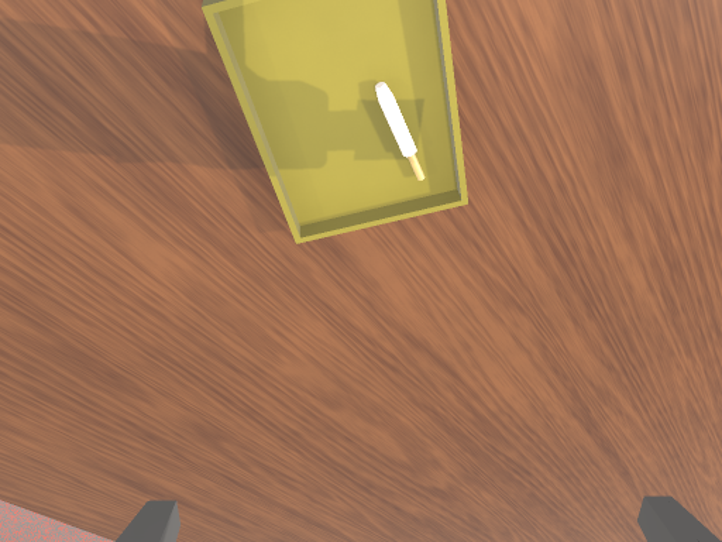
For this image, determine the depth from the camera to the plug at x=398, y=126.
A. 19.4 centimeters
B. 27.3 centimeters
B
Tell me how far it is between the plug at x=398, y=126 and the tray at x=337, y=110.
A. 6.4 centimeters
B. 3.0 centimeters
B
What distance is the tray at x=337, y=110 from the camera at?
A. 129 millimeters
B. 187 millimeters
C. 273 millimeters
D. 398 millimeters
C
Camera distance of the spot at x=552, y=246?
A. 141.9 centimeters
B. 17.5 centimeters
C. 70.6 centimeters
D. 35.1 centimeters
D
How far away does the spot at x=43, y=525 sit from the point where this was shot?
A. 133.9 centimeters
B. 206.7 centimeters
B
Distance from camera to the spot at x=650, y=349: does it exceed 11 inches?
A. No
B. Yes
B
